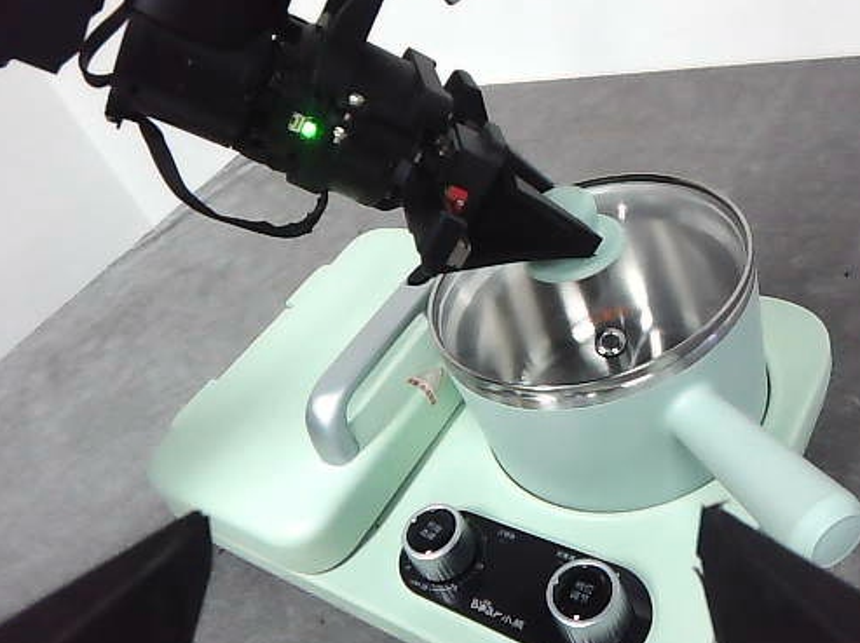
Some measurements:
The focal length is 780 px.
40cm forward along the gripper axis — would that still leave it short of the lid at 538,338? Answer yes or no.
no

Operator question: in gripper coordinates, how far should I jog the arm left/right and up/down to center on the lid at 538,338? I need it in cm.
4.3cm right and 7.0cm down

